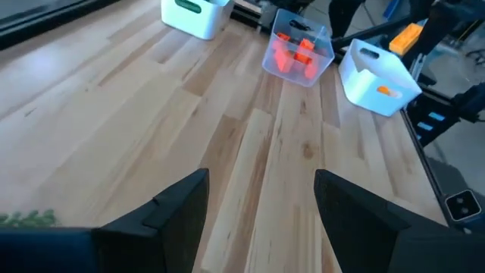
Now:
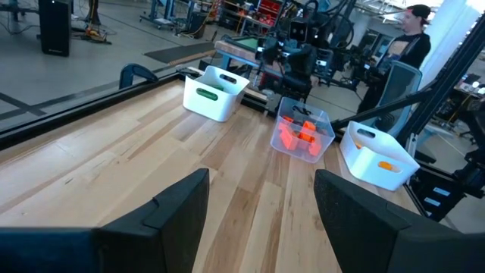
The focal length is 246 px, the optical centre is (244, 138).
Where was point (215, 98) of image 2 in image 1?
[198, 10]
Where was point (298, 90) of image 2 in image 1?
[298, 2]
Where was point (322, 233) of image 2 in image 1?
[310, 163]
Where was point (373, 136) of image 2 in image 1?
[377, 56]
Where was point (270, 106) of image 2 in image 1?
[264, 21]
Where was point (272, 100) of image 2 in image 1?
[267, 13]
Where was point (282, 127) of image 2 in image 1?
[276, 46]
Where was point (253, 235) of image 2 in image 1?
[238, 165]
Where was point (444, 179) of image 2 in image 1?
[442, 104]
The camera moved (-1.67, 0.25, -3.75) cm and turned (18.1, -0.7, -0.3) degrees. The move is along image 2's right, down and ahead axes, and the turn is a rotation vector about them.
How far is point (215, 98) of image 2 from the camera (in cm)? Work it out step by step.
Same point in image 1: (198, 10)
Lens distortion: small
Without the rotation = (198, 10) rotated by (-18.1, 0.7, 0.3) degrees = (206, 97)
Parallax in x = 206 - 215 = -9 px, too small to triangulate
Depth by eye ≈ 60.5 cm
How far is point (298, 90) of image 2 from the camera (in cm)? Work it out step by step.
Same point in image 1: (298, 2)
Lens distortion: small
Without the rotation = (298, 2) rotated by (-18.1, 0.7, 0.3) degrees = (296, 91)
Parallax in x = 296 - 298 = -2 px, too small to triangulate
Depth by eye ≈ 74.9 cm
